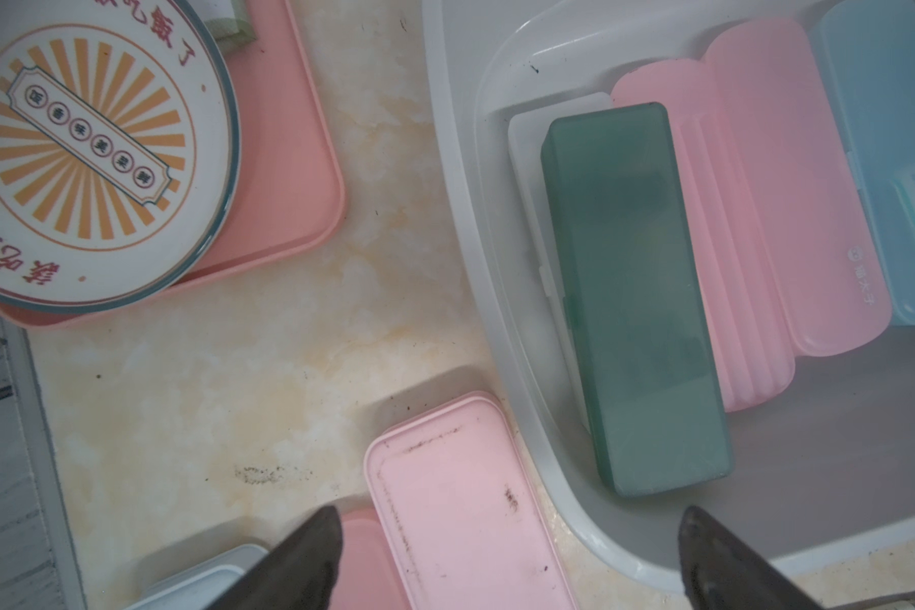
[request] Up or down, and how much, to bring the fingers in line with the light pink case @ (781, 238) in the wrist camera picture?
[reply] 3.4 centimetres up
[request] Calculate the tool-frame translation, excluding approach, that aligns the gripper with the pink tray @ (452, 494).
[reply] 2.7 centimetres left and 8.7 centimetres down
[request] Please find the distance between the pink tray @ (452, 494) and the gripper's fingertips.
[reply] 11.7 centimetres
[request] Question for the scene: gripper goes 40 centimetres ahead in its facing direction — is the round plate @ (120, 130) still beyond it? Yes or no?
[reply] no
